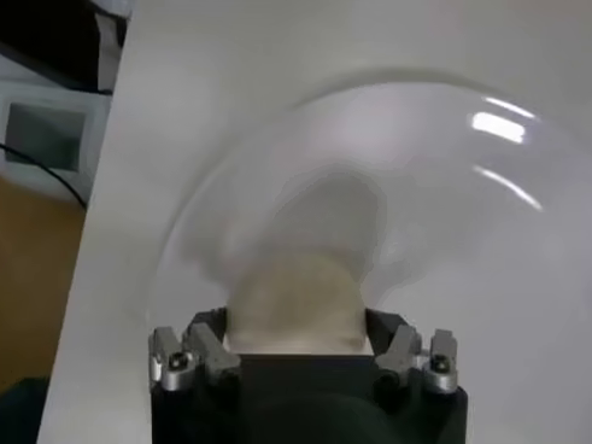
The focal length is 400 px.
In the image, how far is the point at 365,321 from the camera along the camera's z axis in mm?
223

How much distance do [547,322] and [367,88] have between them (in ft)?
0.609

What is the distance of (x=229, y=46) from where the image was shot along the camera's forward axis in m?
0.276

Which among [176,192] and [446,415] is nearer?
[446,415]

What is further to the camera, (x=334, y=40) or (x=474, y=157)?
(x=334, y=40)

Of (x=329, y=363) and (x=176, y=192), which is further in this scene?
(x=176, y=192)

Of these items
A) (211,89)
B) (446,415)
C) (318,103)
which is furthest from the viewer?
(211,89)

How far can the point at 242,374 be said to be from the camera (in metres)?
0.151

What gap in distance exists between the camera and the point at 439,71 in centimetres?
27.5

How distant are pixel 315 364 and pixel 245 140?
0.164m

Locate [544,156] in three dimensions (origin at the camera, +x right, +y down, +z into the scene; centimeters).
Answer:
(15.2, -4.0, 24.8)

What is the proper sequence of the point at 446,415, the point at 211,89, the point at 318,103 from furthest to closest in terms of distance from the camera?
1. the point at 211,89
2. the point at 318,103
3. the point at 446,415

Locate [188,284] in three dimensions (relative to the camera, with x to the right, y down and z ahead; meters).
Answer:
(-0.068, 0.039, 0.246)

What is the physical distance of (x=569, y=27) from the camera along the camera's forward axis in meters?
0.278

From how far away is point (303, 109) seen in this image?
0.245 m

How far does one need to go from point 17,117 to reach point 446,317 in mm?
913

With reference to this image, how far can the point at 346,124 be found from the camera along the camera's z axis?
25.0cm

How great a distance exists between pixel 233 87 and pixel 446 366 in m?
0.216

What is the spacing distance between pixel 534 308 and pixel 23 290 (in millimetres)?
1163

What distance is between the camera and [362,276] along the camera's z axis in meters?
0.258

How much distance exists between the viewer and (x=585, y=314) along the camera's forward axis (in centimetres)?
25.3

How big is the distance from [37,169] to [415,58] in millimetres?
808

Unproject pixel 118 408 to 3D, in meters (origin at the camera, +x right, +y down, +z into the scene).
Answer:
(-0.117, 0.122, 0.252)
